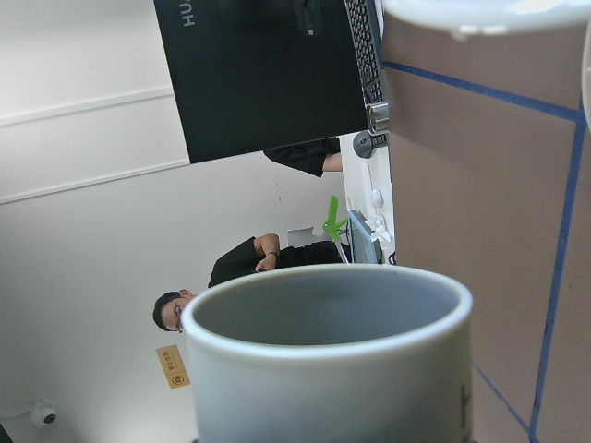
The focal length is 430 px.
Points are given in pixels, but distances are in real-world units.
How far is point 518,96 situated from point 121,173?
2509 millimetres

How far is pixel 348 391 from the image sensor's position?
0.076 metres

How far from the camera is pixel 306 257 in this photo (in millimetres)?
2099

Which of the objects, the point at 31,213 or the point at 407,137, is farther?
the point at 31,213

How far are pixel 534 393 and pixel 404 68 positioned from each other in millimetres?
467

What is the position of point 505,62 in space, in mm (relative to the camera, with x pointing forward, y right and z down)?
(417, 204, -155)

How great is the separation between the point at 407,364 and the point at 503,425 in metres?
0.618

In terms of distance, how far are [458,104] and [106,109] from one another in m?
2.357

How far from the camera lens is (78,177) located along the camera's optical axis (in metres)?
2.528

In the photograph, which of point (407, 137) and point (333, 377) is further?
point (407, 137)

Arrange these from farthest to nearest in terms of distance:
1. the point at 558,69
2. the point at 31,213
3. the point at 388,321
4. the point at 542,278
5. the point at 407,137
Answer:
the point at 31,213 → the point at 407,137 → the point at 542,278 → the point at 558,69 → the point at 388,321

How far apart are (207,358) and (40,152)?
9.161 feet

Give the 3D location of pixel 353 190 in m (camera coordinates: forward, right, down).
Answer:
(1.449, 0.192, -0.100)

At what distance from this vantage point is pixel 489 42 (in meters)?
0.434

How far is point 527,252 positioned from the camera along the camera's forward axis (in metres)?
0.452

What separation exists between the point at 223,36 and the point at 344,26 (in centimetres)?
21.0

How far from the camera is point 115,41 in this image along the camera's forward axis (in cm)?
233.6

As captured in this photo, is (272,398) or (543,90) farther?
(543,90)

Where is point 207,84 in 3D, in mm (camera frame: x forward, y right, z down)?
(701, -147, -223)

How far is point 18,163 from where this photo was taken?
95.85 inches

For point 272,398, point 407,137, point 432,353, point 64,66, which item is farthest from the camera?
point 64,66

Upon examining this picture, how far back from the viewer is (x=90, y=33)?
2.299 metres

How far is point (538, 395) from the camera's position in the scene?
0.492 meters
